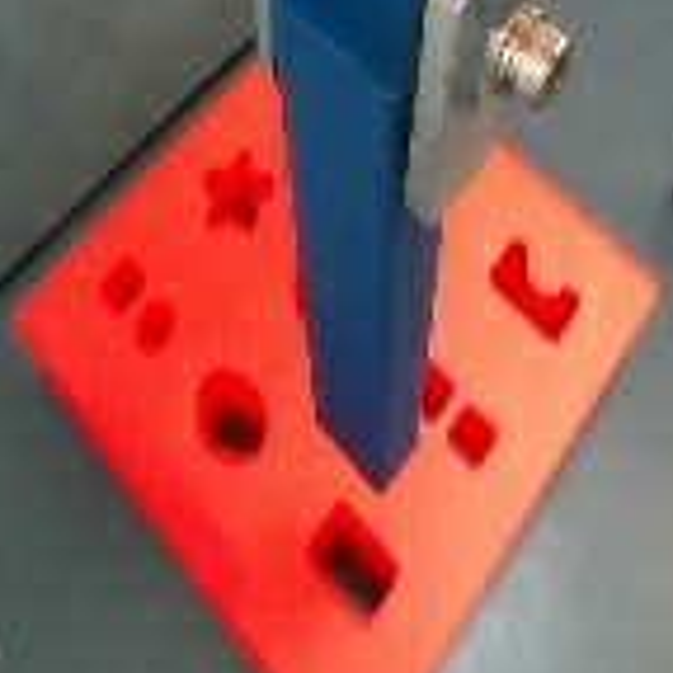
[request] Please compute the straight-line distance between point (604, 331) and point (134, 369). [centimeters]
[reply] about 22.8 cm
[request] What distance is point (430, 449) from the camera at, in centimeters?
[reply] about 34.1 cm
[request] So how far away from us is point (134, 369) in this picture, in centimeters?
[reply] about 35.2 cm
[request] Which has the larger depth value, point (515, 105) or point (294, 200)?
[reply] point (515, 105)
[request] What's the depth of point (529, 228) in this frame, in centimeters?
[reply] about 38.2 cm
[request] Quick one: depth of point (129, 472), in centimeters?
[reply] about 33.6 cm
[request] Could you estimate how far point (604, 331) is from the camera, in centimeters?
[reply] about 36.2 cm
[request] Give an estimate of the distance between point (515, 105) and point (294, 200). [centimeters]
[reply] about 32.9 cm
